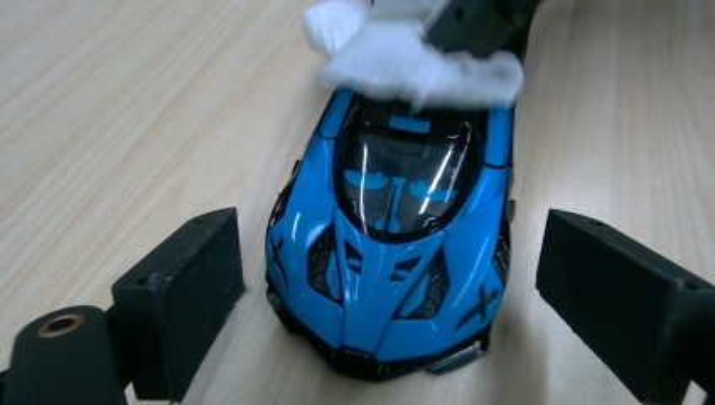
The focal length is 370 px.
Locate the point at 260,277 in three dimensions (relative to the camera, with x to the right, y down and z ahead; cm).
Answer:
(-3.2, 2.5, 12.2)

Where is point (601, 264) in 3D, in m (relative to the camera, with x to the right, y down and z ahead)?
(0.049, 0.012, 0.072)

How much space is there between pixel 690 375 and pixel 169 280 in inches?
3.51

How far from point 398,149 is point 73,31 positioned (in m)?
0.207

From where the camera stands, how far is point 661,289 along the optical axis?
0.197 ft

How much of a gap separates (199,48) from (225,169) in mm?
82

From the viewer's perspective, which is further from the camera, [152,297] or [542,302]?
[542,302]

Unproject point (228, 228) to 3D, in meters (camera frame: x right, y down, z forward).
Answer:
(-0.031, 0.006, 0.086)

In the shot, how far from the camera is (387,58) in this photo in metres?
0.095

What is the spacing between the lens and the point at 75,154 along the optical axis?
156 millimetres

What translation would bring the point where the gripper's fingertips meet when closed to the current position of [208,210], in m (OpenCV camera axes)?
(-0.065, -0.005, 0.023)

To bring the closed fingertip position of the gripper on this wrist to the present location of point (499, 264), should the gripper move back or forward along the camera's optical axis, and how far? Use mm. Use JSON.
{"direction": "back", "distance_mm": 19}

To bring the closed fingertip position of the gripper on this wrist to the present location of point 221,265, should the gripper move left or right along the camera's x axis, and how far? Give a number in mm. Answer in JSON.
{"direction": "left", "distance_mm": 41}

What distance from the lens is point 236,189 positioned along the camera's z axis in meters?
0.140

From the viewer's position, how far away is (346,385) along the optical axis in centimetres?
10.4

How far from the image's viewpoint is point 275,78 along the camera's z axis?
0.170 metres

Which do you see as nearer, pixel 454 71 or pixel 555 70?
pixel 454 71

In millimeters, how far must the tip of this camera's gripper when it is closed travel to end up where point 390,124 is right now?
32

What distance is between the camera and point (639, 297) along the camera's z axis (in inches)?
2.53

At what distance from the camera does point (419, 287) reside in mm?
98

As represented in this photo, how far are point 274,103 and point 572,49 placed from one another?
0.452ft

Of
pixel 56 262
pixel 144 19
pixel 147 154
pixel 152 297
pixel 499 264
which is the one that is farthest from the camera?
pixel 144 19

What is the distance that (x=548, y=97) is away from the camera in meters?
0.152

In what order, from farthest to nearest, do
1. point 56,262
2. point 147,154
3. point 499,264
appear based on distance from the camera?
point 147,154, point 56,262, point 499,264

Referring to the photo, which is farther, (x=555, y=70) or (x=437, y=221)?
(x=555, y=70)

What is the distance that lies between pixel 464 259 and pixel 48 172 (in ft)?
0.554

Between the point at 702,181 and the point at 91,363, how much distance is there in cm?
17.8
